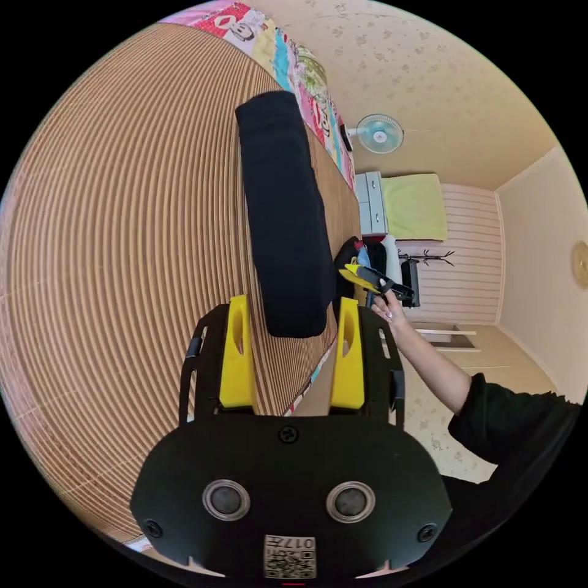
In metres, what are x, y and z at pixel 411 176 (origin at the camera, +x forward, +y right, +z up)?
(1.513, 1.421, 1.510)

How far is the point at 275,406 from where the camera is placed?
0.986ft

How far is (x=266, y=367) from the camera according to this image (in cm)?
28.0

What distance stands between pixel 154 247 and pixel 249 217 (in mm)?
137

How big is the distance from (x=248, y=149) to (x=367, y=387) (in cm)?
28.9

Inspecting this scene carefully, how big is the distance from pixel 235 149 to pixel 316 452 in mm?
321

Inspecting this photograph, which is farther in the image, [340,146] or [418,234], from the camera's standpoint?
[418,234]

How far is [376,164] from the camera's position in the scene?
1483 millimetres

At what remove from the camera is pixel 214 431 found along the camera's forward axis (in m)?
0.04

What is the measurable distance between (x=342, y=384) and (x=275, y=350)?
0.25 metres

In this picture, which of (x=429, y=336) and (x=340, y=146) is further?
(x=429, y=336)

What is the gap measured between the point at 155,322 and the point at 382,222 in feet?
7.16

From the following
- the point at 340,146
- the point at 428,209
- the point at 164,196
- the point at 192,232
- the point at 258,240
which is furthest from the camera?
the point at 428,209

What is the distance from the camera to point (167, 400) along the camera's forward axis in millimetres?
129

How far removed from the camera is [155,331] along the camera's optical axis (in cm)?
12.7

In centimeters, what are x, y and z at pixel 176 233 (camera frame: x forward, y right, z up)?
(14.1, -12.0, 6.6)

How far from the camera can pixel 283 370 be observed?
329 mm

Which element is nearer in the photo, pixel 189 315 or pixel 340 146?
pixel 189 315

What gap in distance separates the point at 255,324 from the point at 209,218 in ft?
0.53

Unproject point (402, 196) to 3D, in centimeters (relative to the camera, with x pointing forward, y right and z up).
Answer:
(165.7, 130.1, 125.4)

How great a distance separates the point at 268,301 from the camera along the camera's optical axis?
0.26 metres

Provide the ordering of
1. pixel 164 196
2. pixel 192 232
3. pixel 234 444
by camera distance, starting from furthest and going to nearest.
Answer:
pixel 192 232 > pixel 164 196 > pixel 234 444

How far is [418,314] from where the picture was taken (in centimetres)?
211.9
